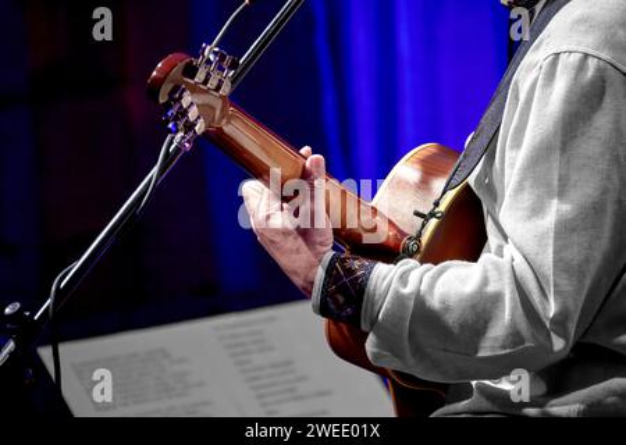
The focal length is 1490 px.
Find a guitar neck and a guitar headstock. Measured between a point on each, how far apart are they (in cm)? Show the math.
Guitar neck: pixel (291, 166), depth ≈ 209.8 cm
Guitar headstock: pixel (194, 92), depth ≈ 199.6 cm
Difference across the image ≈ 16.0 cm
Depth difference = 209.8 - 199.6 = 10.2 cm
Total distance = sqrt(difference across the image^2 + depth difference^2) = sqrt(16.0^2 + 10.2^2) = 19.0 cm
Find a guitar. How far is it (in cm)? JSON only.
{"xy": [365, 217], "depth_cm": 218.4}
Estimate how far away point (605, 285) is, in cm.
177.8
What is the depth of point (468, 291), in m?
1.81
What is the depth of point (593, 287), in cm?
176.6
